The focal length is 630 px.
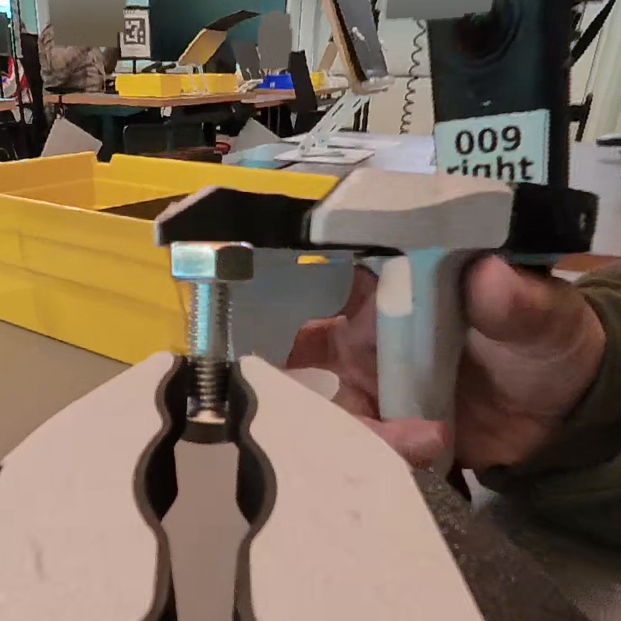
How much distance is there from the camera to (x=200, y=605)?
0.718ft

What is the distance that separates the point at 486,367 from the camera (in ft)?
0.73

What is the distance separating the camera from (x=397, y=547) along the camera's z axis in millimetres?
80

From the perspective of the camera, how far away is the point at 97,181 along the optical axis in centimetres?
64.4

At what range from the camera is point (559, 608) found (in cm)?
7.4

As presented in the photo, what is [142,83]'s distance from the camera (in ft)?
10.98

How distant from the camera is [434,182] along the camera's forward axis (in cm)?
15.4
